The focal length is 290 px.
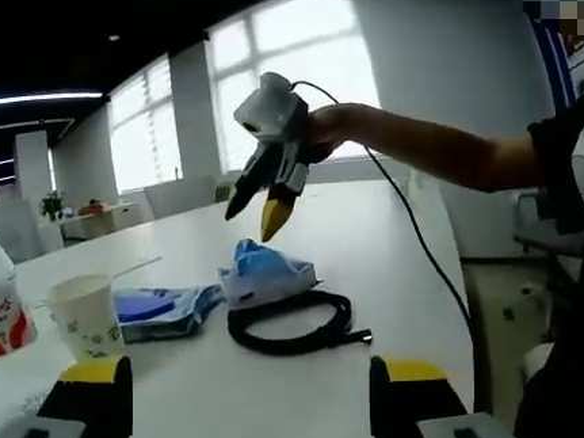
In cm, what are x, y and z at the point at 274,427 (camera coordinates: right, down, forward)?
(-0.7, 13.2, 14.8)

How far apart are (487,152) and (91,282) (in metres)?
0.530

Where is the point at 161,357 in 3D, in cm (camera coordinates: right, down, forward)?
(-12.0, 13.1, 22.8)

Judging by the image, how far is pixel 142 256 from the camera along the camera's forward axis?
591 millimetres

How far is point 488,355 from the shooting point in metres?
1.021

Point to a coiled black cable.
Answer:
[290, 323]

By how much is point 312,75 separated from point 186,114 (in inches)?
64.18

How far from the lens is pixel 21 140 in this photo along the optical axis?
3615 mm

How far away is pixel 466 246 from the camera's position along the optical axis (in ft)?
6.739

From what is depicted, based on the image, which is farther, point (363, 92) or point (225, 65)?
point (225, 65)

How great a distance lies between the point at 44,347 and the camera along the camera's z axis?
0.217m

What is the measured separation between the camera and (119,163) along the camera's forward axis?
408.6 cm

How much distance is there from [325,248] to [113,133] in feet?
16.312

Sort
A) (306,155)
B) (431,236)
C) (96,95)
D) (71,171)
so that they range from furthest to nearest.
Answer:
(71,171)
(96,95)
(431,236)
(306,155)

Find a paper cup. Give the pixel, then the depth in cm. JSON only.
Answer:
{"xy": [87, 316], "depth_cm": 17.9}

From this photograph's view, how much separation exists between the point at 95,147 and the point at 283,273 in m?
5.626

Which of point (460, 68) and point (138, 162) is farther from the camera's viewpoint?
point (138, 162)

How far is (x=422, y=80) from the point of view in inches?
76.81

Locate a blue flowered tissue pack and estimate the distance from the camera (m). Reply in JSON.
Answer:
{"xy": [266, 273], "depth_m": 0.292}

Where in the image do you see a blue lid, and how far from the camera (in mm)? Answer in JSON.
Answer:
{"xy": [155, 305], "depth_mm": 306}

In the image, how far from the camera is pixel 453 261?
374mm
